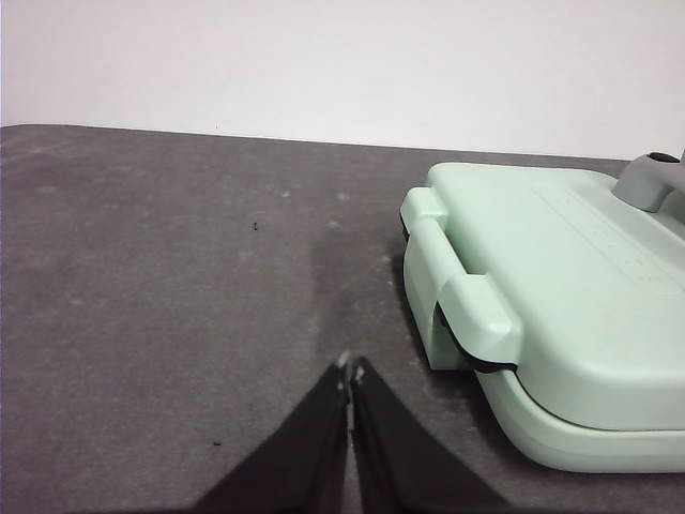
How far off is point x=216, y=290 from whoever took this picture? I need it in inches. 14.4 inches.
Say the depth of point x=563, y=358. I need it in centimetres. Depth: 20.8 centimetres.
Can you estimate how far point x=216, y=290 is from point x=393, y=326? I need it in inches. Straight line: 5.3 inches.
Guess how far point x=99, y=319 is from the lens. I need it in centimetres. About 32.4 centimetres.
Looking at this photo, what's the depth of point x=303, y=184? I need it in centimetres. Close to 56.2 centimetres.
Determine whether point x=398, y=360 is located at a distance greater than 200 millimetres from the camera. yes
